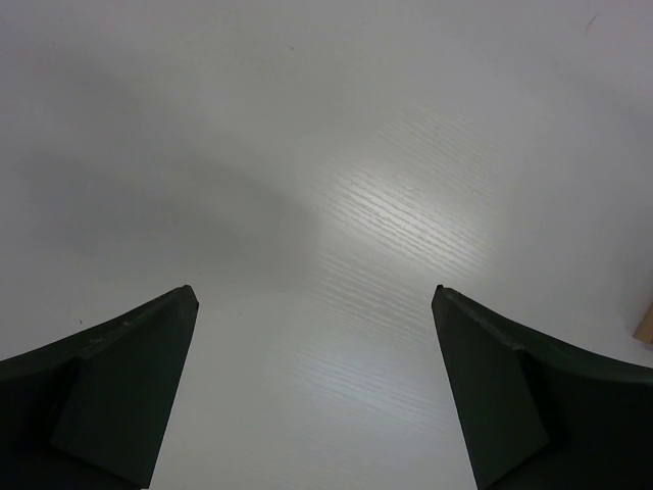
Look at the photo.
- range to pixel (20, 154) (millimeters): 244
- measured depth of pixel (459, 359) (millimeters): 122
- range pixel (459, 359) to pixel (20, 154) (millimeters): 276
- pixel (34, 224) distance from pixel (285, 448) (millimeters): 238
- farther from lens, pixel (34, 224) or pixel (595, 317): pixel (595, 317)
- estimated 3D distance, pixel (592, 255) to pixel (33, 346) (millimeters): 420
